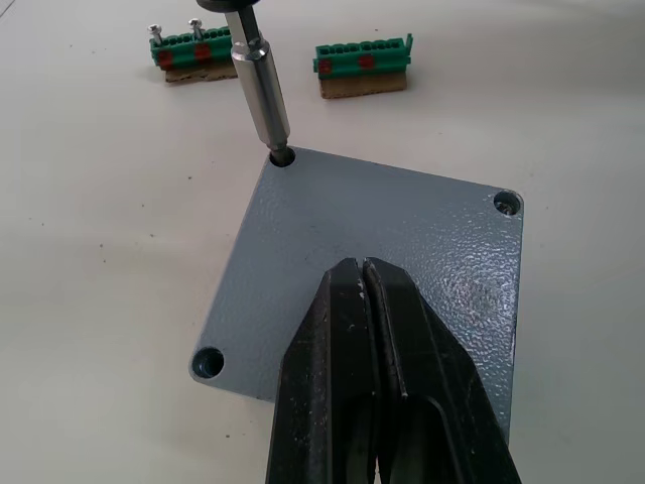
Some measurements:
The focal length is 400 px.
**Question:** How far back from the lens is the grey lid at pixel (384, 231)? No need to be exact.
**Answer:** 11 centimetres

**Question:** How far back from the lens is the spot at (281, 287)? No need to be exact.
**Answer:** 10 centimetres

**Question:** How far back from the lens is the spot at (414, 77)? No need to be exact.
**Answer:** 21 centimetres

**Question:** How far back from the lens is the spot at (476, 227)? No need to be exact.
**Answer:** 11 centimetres

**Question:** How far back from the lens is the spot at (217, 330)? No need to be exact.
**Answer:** 10 centimetres

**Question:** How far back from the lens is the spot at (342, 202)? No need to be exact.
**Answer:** 11 centimetres

